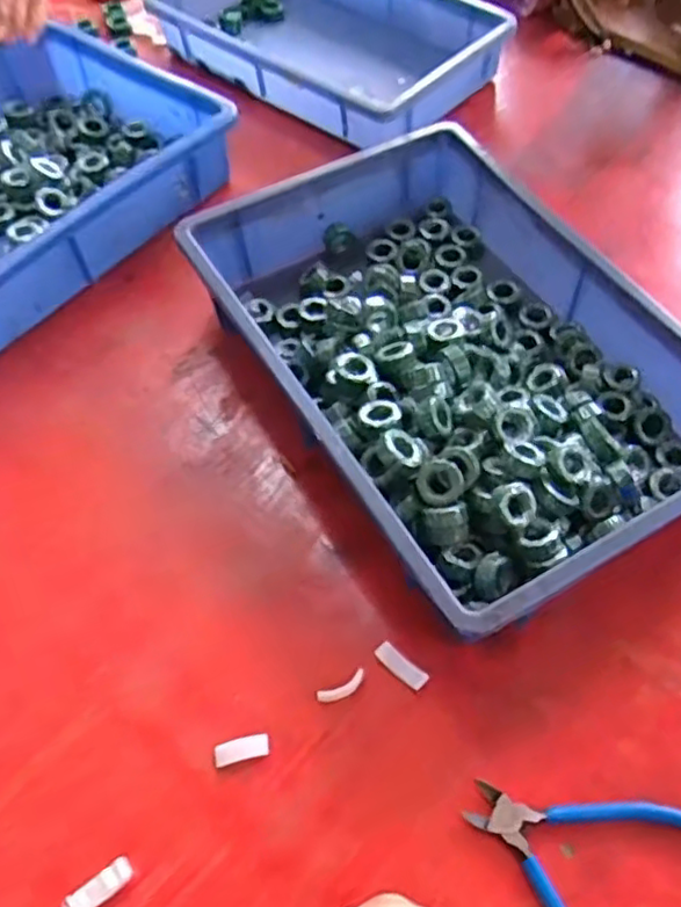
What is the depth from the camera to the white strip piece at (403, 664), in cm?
50.1
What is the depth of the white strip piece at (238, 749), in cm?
47.3
